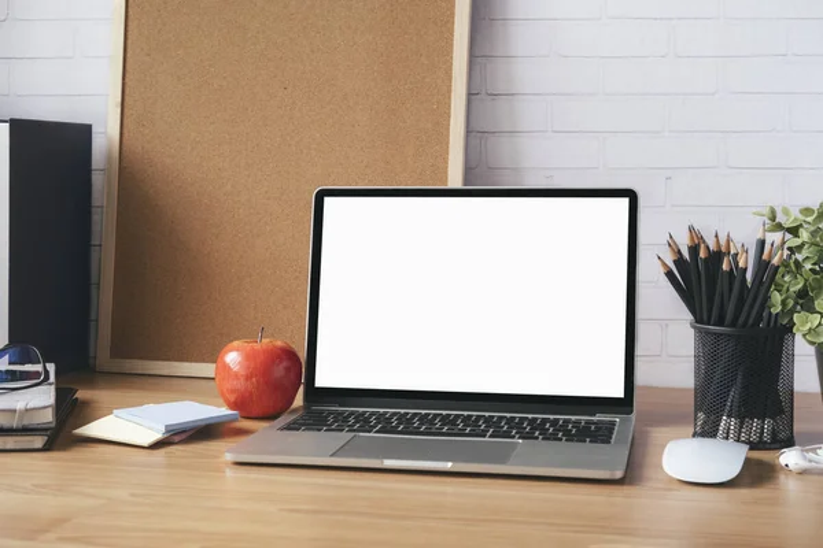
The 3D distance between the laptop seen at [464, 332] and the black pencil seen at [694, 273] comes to 22.7cm.
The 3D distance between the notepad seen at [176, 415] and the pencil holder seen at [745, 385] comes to 47.7cm.
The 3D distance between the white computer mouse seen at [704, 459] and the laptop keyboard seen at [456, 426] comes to 23.2cm.
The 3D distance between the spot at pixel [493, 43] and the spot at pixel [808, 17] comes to 32.7cm.
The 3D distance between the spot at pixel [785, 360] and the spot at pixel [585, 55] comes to 47.3cm.
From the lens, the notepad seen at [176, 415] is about 131.7cm away.
